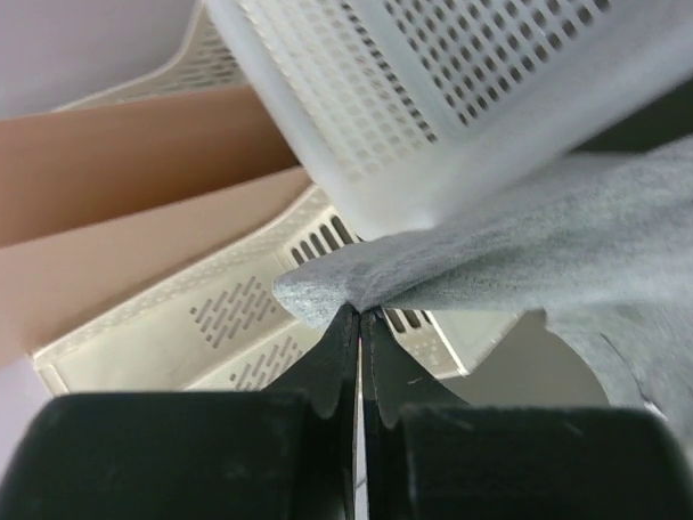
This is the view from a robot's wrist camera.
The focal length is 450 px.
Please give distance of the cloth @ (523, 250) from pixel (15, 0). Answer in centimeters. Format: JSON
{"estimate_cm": 35.4}

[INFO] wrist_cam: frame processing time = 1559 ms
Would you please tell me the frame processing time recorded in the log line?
The recorded frame processing time is 1559 ms.

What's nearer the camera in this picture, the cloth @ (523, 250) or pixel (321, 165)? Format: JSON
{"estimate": "cloth @ (523, 250)"}

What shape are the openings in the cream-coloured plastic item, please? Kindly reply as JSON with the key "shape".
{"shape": "elongated slots"}

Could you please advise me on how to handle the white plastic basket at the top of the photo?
Please grip it firmly by its solid rim and keep it level, so that anything inside stays put.

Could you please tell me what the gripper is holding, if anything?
A grey cloth

